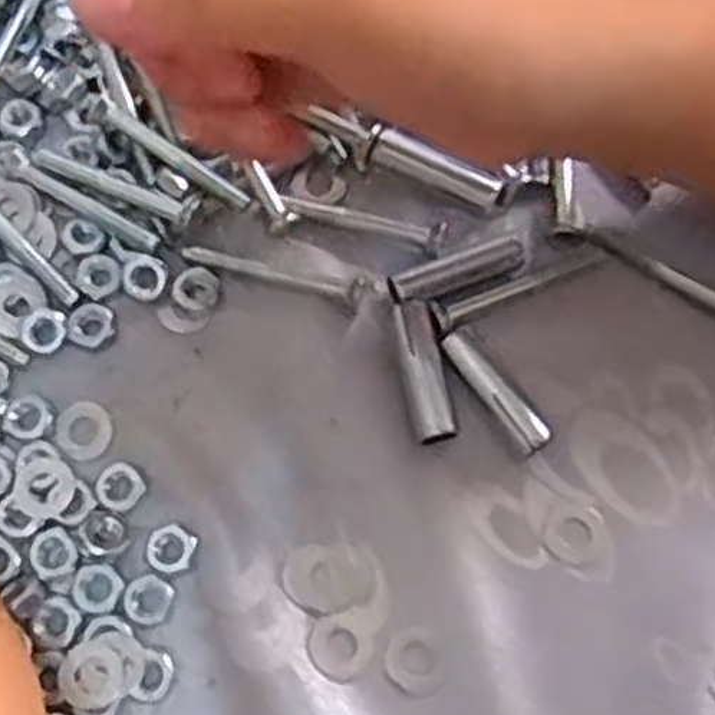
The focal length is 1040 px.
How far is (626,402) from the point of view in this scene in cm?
29.6

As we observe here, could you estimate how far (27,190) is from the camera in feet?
1.008

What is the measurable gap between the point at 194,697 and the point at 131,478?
0.060 meters

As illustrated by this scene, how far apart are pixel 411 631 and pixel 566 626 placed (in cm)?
4.0

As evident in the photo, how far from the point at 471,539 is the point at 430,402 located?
38 millimetres

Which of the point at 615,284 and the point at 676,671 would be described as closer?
the point at 676,671

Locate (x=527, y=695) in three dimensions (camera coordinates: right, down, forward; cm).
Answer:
(4.3, 8.6, 26.7)

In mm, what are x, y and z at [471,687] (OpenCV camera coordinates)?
(29, 84, 268)

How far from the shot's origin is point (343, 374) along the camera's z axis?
0.293 m

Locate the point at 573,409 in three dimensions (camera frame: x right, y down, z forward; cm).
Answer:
(6.1, 1.5, 29.6)

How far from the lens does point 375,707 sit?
26.5 cm

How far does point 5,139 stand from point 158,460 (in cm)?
11.5

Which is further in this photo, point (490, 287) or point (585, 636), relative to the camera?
point (490, 287)

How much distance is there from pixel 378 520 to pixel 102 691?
0.273 feet

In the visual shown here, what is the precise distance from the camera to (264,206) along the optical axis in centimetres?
30.4

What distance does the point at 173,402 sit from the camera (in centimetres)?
29.3

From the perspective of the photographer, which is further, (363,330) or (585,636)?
(363,330)

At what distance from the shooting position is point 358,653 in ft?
0.885

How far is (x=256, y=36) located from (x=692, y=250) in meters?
0.156

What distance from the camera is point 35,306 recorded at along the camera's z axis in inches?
11.66

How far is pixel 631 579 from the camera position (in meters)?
0.279
